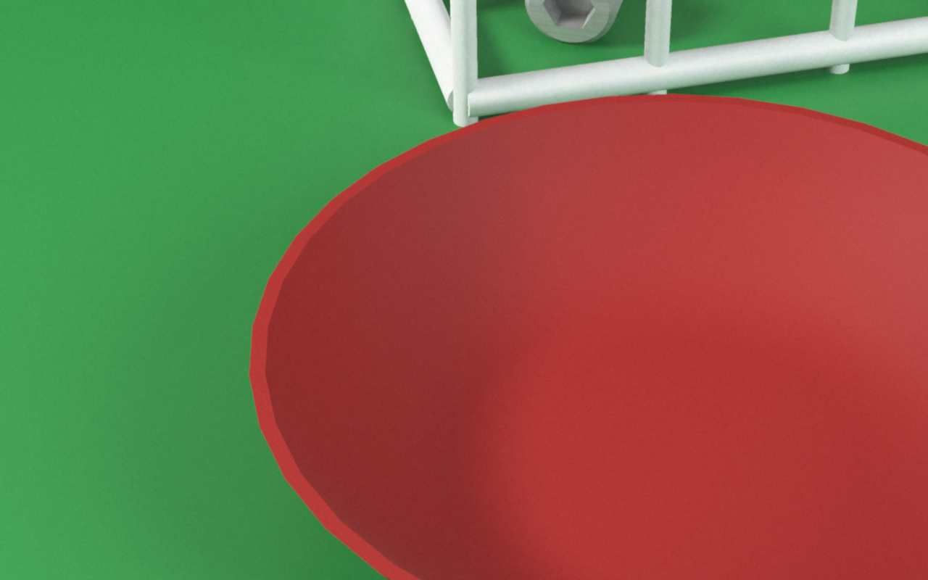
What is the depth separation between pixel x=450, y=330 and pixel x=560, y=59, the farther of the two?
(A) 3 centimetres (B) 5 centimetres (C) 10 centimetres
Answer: (C)
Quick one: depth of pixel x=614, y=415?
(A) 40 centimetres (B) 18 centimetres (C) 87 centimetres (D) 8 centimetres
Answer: (A)
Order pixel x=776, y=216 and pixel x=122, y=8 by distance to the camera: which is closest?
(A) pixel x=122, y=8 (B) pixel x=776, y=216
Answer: (B)
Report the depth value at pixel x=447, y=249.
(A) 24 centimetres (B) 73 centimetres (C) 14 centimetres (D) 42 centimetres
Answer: (D)
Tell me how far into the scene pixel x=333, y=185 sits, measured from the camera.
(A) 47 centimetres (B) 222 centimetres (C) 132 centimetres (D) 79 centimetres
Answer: (A)
